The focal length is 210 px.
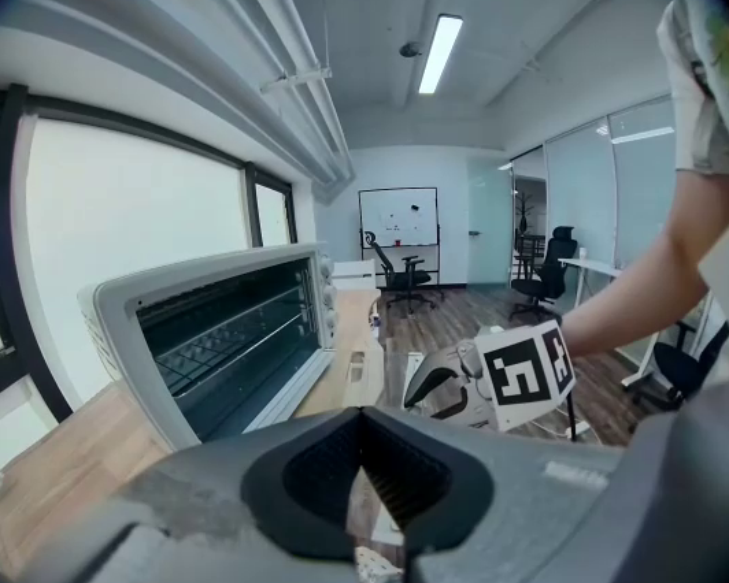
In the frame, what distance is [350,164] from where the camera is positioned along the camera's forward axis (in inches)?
99.21

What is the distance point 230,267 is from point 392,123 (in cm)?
359.1

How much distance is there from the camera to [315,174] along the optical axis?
242.3 centimetres

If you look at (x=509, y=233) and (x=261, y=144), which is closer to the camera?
(x=261, y=144)

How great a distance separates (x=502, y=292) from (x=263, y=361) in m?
3.862

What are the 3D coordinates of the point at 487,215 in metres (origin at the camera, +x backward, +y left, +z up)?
(-3.012, -1.981, 1.236)

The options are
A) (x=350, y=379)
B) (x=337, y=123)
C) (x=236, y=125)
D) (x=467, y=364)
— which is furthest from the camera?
(x=337, y=123)

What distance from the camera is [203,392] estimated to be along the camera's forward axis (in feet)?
1.069

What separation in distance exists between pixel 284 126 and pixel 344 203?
1.727 m

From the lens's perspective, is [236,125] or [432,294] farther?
[432,294]

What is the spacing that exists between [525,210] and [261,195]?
3.862 meters

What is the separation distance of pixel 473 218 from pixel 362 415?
3.639 meters

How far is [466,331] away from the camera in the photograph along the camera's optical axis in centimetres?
208.3

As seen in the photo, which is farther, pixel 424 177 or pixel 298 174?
pixel 424 177

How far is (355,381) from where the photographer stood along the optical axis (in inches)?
15.53

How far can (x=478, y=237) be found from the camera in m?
3.113

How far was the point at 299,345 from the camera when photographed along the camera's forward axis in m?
0.469

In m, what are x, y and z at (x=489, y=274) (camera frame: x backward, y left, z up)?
(-3.262, -2.137, 0.306)

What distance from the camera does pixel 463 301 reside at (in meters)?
2.956

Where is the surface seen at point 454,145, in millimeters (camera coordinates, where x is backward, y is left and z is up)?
(-2754, -1415, 2279)

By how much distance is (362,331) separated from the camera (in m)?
0.610

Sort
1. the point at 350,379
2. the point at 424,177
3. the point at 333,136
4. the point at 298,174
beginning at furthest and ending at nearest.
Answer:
the point at 424,177
the point at 298,174
the point at 333,136
the point at 350,379

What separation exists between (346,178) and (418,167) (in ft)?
3.657
